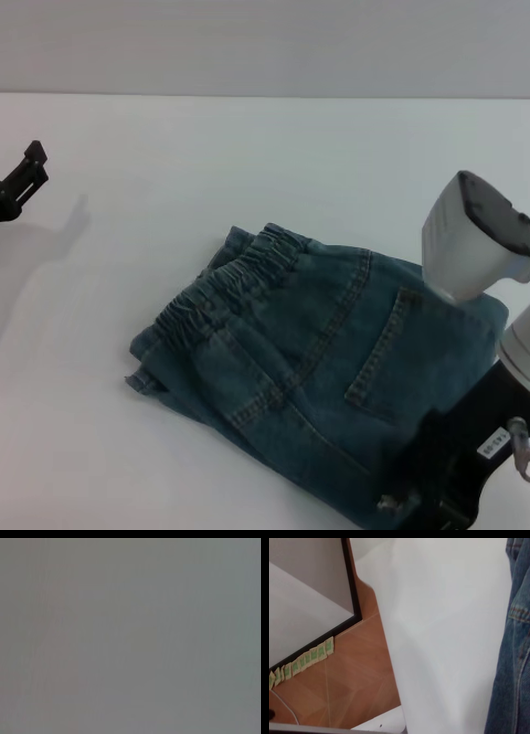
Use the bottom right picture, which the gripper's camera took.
Tell me the distance from the viewpoint to the black-framed board seen at (310,599). Give it in metres. -> 1.15
How far back from the lens is the surface at (321,707)? Give it in metres. -> 1.26
Roughly how far is the surface at (303,701) from the black-framed board seen at (310,599) in the actual scene? Give it in metres. -> 0.57
Camera-to-surface at (314,661) range? Give it in metres. -> 1.42
What's the distance to the surface at (286,657) from the camera position? Give it in metres. -> 1.50
